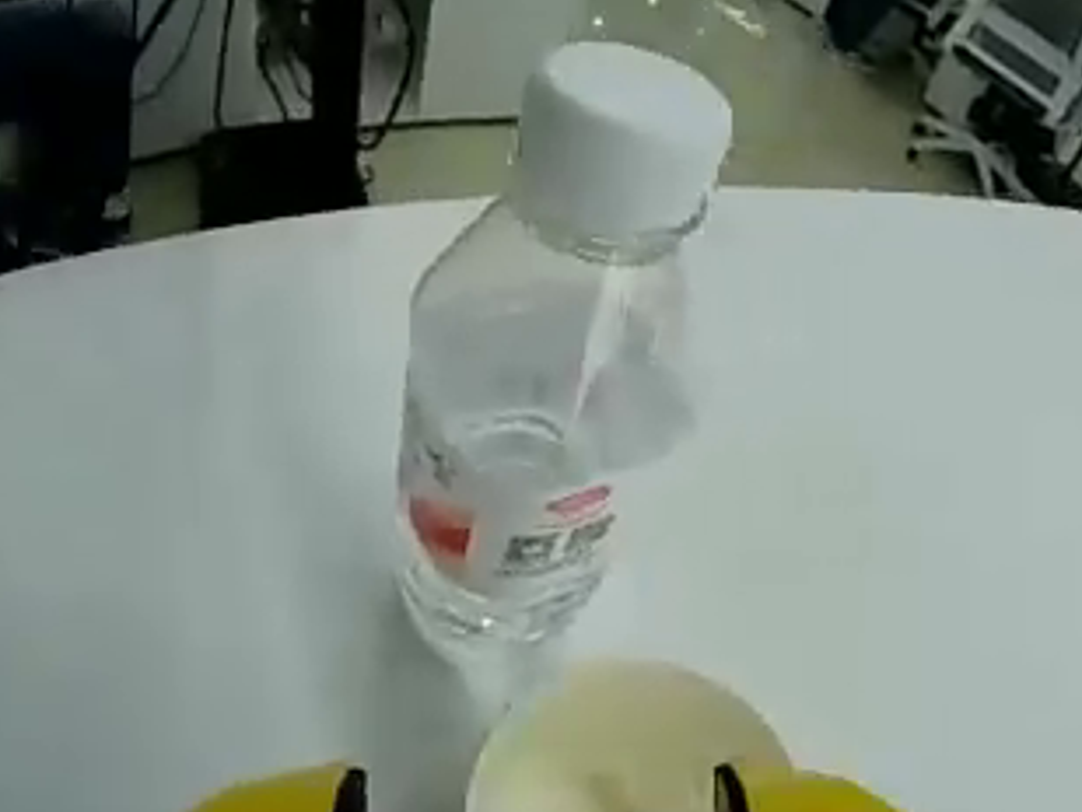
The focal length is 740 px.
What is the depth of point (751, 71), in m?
2.506
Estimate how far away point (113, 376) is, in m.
0.258
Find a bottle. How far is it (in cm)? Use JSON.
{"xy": [548, 316], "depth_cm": 12.1}
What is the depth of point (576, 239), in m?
0.109
